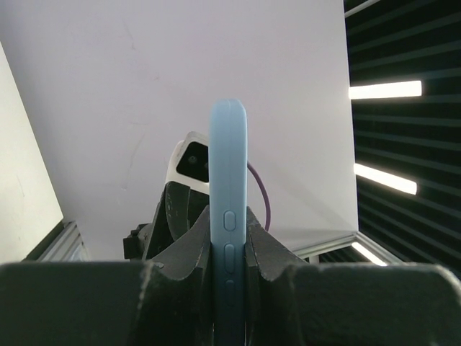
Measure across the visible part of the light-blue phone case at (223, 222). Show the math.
True size ≈ 1.2 cm
Endpoints: (210, 222), (245, 222)
Size in pixels = 245 - 210 = 35 px
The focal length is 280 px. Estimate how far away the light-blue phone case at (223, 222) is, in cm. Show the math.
Depth = focal length · true size / size in pixels = 280 · 1.2 / 35 = 9.6 cm
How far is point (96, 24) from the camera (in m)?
0.71
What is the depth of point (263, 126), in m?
0.86
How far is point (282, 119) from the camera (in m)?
0.87
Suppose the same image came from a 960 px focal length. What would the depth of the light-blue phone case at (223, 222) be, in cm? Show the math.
Depth = focal length · true size / size in pixels = 960 · 1.2 / 35 = 32.9 cm
